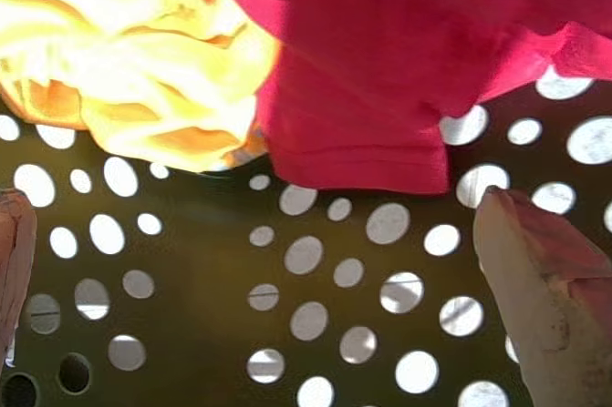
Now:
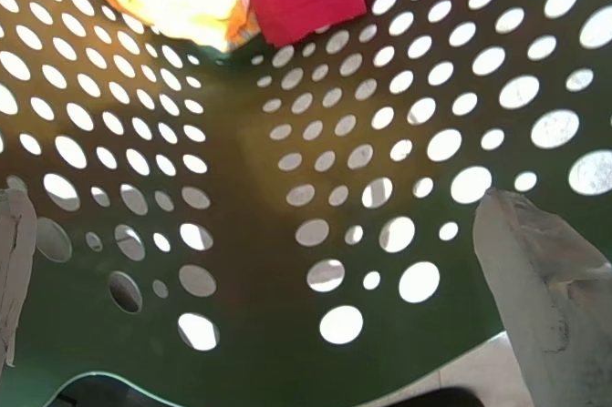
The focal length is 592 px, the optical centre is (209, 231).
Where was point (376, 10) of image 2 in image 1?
[466, 189]
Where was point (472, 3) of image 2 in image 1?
out of view
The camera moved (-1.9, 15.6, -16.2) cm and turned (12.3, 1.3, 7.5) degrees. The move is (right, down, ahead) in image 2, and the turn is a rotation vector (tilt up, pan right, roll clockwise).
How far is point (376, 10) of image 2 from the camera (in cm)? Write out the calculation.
Match in image 1: (466, 189)
Lens distortion: small
Without the rotation = (466, 189) rotated by (-12.3, -1.3, -7.5) degrees = (451, 284)
Disparity in y = 284 - 10 = 274 px
Pixels from centre = 284 - 231 = 53 px
Depth = (focal length * move down - pixels from centre * move ahead) / disparity = (592 * 15.6 - 53 * (-16.2)) / 274 = (9235.2 - (-858.6)) / 274 = 10093.8 / 274 = 36.8 cm
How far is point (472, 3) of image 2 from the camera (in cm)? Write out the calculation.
Match in image 1: out of view, so can't triangulate
Depth by eye ~ 30.9 cm
